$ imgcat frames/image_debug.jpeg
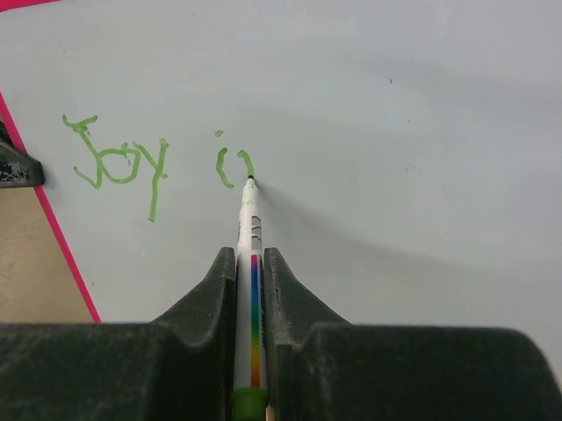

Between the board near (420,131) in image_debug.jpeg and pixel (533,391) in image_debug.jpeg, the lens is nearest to pixel (533,391) in image_debug.jpeg.
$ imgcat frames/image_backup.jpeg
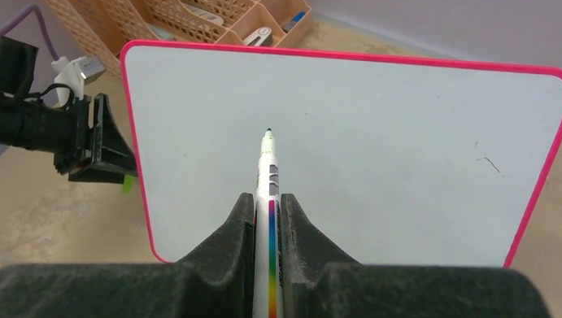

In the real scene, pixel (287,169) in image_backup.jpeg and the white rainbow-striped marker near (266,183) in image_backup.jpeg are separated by 23 cm, point to point.
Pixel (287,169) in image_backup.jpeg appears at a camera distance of 37 cm.
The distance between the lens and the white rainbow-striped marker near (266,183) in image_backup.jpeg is 15 cm.
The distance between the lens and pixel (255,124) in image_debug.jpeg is 19 cm.
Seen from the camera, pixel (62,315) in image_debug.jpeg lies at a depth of 38 cm.
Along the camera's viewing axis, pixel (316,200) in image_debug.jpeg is 21 cm out.
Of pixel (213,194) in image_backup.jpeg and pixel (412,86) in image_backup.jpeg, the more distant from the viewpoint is pixel (213,194) in image_backup.jpeg.
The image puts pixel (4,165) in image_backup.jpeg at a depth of 63 cm.
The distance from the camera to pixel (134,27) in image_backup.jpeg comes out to 65 cm.
